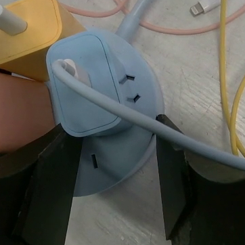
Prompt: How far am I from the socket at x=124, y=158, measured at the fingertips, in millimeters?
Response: 22 mm

